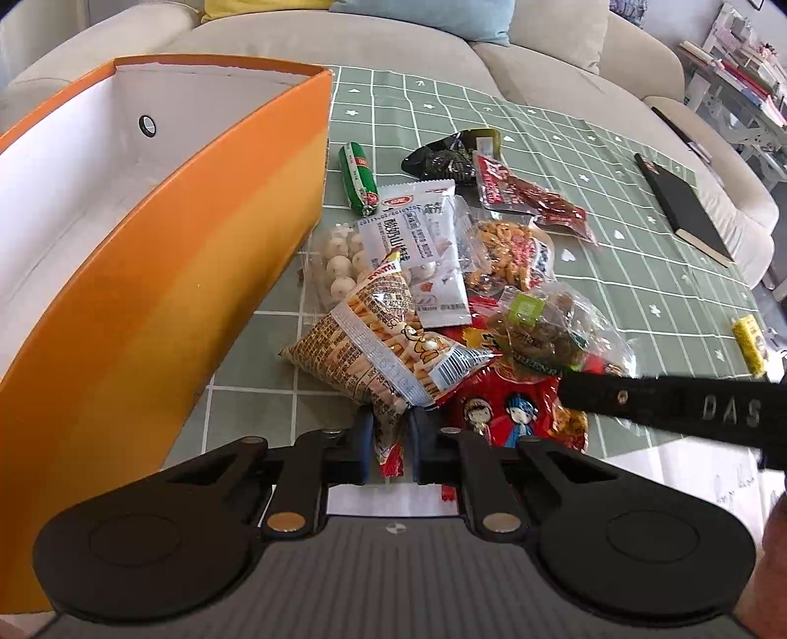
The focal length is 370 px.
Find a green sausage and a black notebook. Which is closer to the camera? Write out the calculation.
Green sausage: at (358, 179), depth ≈ 25.6 cm
Black notebook: at (683, 207), depth ≈ 40.7 cm
Compare the depths: 25.6 < 40.7
Answer: green sausage
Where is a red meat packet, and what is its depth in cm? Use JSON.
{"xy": [531, 198], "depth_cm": 28.0}
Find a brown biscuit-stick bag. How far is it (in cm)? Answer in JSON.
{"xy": [373, 338], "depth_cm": 14.7}
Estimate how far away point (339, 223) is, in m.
0.26
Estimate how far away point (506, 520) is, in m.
0.06
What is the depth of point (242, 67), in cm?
17.0
